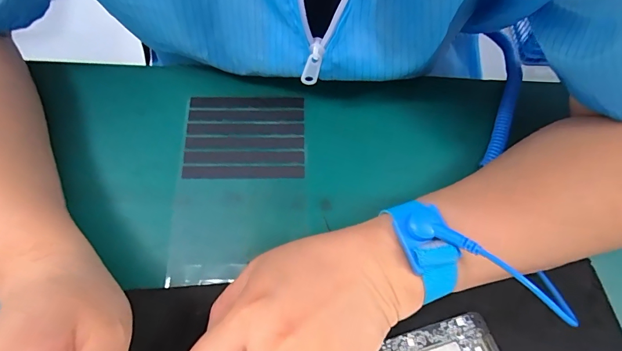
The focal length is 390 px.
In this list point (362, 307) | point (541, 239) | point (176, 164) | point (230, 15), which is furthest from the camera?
point (176, 164)

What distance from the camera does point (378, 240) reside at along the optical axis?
222 mm

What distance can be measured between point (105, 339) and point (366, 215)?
17.5 centimetres

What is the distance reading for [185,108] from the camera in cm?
30.9

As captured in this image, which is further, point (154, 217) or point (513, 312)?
point (154, 217)

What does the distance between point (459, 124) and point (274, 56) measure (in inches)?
6.24

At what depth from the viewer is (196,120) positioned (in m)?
0.306

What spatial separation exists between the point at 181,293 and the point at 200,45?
17.2cm

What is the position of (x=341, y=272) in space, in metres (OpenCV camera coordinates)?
(0.016, 0.052, 0.209)

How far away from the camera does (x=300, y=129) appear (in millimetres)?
307

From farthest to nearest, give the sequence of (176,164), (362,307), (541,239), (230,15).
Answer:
(176,164) → (230,15) → (541,239) → (362,307)

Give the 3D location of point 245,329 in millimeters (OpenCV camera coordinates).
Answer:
(-32, 74, 188)

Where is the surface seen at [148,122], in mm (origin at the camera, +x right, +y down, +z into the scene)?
(-128, -41, 306)

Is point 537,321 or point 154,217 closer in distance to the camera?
point 537,321

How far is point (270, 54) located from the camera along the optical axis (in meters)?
0.275

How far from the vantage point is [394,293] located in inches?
8.31

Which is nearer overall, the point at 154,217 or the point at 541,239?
the point at 541,239

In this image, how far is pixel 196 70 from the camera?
32.3cm

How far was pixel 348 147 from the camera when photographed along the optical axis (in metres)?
0.307

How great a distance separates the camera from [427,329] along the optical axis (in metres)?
0.237

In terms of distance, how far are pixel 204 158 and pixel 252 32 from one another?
0.323 ft

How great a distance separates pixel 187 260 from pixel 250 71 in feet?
0.476

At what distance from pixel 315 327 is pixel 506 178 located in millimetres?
144
